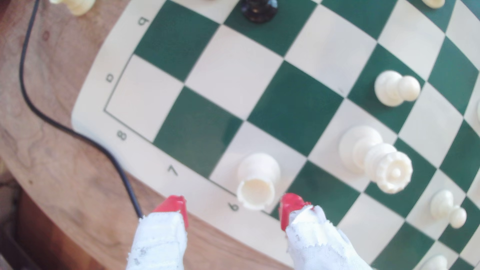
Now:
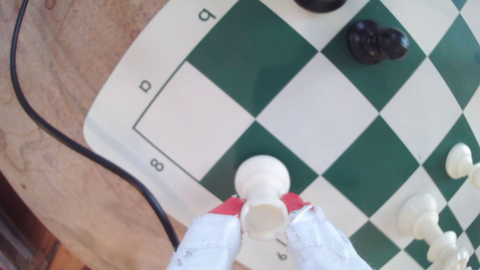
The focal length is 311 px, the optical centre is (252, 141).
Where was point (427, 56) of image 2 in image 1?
[318, 3]
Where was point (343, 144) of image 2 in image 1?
[258, 90]
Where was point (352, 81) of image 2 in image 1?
[252, 38]
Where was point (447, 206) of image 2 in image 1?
[399, 139]
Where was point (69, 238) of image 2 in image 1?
[65, 221]
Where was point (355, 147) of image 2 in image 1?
[269, 90]
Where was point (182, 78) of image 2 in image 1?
[132, 66]
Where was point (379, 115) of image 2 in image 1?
[284, 60]
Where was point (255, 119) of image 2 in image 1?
[184, 84]
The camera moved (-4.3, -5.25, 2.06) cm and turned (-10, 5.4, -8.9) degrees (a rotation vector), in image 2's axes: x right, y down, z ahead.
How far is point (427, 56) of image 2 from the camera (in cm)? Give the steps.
Match in image 1: (318, 3)
Lens distortion: too large to triangulate
Depth by eye ≈ 11.0 cm
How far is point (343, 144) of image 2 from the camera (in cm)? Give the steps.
Match in image 1: (258, 90)
Lens distortion: small
Corrected for the turn = (258, 90) rotated by (10, -5.4, 8.9) degrees = (241, 31)
Disparity in y = 31 - 144 = -113 px
Pixels from centre = 31 - 141 = -110 px
Depth = (focal length · move down - pixels from centre · move ahead) / disparity = (311 · (-5.25) - (-110) · 2.06) / (-113) = (-1632.75 - (-226.6)) / (-113) = -1406.15 / (-113) = 12.4 cm
